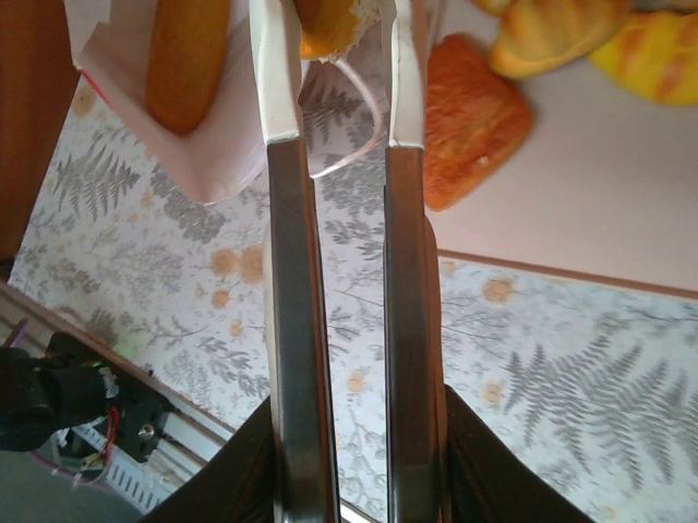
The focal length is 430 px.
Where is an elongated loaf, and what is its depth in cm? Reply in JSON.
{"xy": [190, 29], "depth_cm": 37.6}
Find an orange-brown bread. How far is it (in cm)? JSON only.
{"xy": [478, 113], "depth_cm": 32.4}
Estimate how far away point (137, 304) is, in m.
0.487
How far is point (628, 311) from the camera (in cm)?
30.5
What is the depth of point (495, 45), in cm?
33.0
